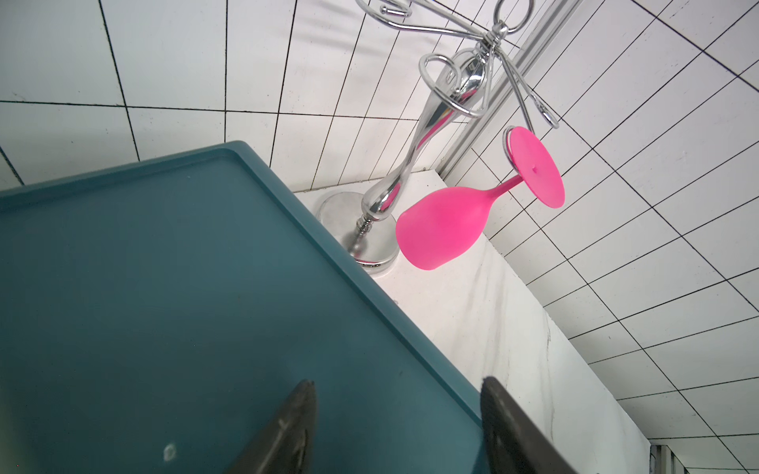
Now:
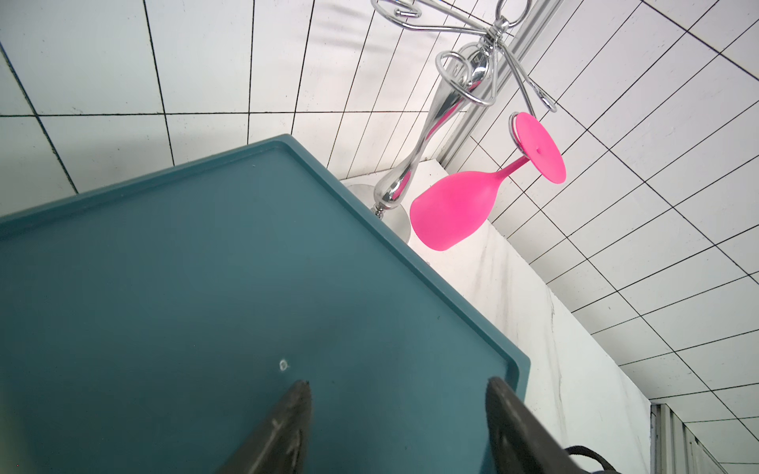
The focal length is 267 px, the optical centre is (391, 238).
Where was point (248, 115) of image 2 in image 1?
[224, 113]
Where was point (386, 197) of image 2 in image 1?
[374, 208]
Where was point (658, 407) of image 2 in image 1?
[659, 448]
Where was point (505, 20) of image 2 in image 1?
[504, 25]
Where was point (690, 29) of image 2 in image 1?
[706, 49]
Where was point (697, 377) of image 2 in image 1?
[702, 420]
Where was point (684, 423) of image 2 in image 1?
[686, 468]
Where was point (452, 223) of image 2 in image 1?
[439, 242]
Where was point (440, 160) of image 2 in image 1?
[439, 171]
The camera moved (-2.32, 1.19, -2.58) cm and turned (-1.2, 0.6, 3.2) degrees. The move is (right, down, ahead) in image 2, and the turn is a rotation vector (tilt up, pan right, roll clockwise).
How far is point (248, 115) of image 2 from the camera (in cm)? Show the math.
Same point in image 1: (224, 113)
Lens distortion: small, but non-square pixels can throw off triangulation
Depth by eye ≈ 30.4 cm
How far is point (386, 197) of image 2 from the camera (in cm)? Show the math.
Same point in image 1: (374, 208)
Lens distortion: small
With the camera's turn undone = (374, 208) rotated by (1.2, -0.6, -3.2) degrees = (369, 203)
Parallax in x = 369 − 386 = -17 px
Pixels from centre = 369 − 391 = -22 px
Depth = (focal length × move right − pixels from centre × move ahead) / parallax = (267 × (-2.32) − (-22) × (-2.58)) / (-17) = (-619.44 − 56.76) / (-17) = -676.2 / (-17) = 39.8 cm
